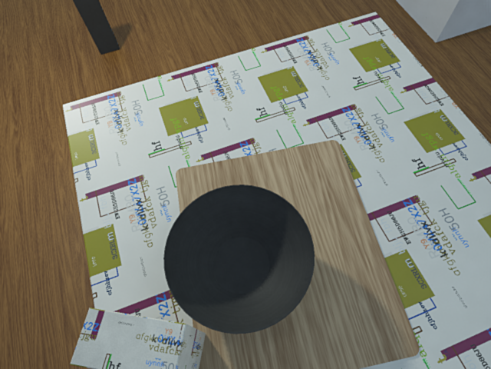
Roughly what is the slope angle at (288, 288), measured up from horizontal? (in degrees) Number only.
47
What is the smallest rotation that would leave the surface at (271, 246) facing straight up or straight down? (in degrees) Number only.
36
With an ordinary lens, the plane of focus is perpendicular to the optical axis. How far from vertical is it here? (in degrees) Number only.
63
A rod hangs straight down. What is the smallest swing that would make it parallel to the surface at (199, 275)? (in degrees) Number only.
51
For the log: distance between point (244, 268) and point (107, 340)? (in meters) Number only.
0.18
